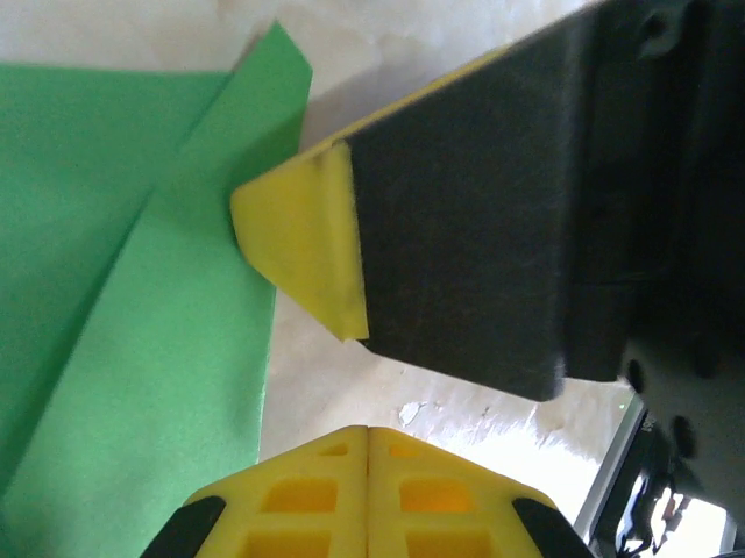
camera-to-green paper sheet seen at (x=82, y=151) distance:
80 millimeters
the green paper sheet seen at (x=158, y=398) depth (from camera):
92 millimeters
